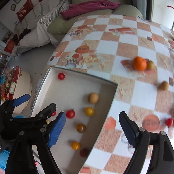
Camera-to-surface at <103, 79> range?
It's roughly 171 mm from the lens.
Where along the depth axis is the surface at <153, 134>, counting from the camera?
Somewhere near 56 mm.
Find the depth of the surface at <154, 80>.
Maybe 161 mm.
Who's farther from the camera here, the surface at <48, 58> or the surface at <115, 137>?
the surface at <48, 58>
